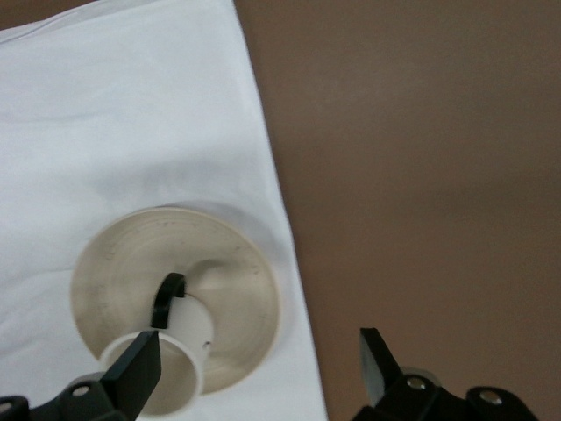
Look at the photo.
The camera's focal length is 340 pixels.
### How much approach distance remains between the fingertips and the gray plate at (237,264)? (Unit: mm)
Something like 215mm.

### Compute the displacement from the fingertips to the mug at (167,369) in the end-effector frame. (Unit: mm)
121mm left, 149mm down and 213mm forward, relative to the hand.

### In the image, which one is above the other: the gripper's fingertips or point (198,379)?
In the image, the gripper's fingertips are above point (198,379).

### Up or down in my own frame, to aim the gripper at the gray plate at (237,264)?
For pointing at the gray plate at (237,264), the required vertical shift in the gripper's frame is down.

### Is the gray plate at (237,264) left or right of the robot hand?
That's left.

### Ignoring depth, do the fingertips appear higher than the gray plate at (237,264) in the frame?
No.

